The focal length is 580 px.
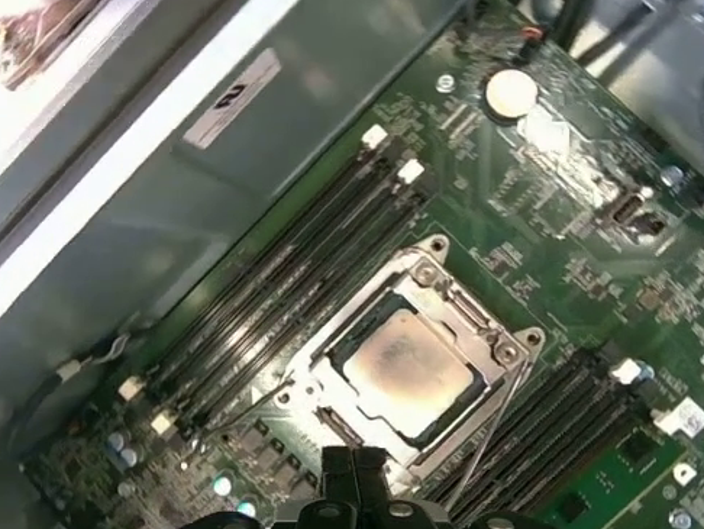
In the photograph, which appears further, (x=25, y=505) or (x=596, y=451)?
(x=596, y=451)

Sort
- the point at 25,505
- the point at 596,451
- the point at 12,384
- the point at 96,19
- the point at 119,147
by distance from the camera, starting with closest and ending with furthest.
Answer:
the point at 119,147
the point at 12,384
the point at 25,505
the point at 596,451
the point at 96,19

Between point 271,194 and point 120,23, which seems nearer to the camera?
point 271,194

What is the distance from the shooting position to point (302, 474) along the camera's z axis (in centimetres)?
25.1

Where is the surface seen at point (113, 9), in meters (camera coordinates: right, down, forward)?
(-0.121, -0.130, 0.281)

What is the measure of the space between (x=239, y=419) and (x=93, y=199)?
0.554 feet

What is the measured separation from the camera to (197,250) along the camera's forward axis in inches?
9.05

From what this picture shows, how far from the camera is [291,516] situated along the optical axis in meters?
0.118

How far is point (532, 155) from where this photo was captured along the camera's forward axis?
24.7 centimetres

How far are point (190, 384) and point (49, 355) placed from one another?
0.074 meters

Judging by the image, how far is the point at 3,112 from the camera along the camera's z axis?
0.934ft

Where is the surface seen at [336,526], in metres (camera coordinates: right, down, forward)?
(-0.003, 0.049, 0.108)

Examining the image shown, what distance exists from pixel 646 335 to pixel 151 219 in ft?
0.662

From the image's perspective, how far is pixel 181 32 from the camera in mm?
102

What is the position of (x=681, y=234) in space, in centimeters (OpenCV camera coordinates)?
(13.6, -1.3, 24.4)

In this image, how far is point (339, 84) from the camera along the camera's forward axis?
0.202 metres

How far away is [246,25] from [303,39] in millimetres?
46

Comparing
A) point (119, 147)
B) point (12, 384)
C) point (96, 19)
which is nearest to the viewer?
point (119, 147)

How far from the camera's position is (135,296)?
8.49 inches

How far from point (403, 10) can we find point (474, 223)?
9.5cm

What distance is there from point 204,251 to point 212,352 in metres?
0.047

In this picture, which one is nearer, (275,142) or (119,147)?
(119,147)

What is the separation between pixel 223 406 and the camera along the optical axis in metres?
0.252
